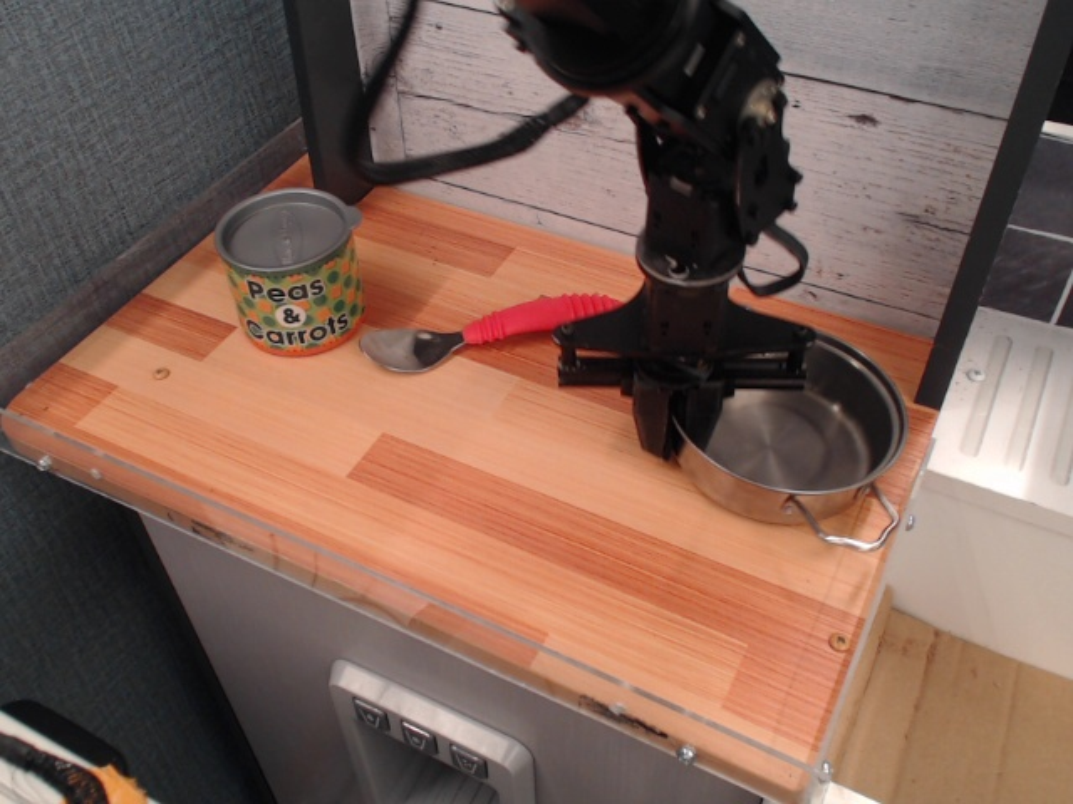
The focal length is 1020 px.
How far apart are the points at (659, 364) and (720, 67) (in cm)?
15.5
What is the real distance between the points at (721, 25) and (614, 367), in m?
0.163
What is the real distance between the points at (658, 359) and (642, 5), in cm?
19.5
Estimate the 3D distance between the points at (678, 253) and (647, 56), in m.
0.122
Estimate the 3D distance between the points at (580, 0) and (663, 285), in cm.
16.1
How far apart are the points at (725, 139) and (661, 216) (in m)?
0.053
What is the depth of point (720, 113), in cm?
30.3
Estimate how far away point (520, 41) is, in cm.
28.7
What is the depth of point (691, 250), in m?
0.364
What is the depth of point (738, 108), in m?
0.310
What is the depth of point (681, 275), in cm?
36.6
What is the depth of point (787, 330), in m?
0.409
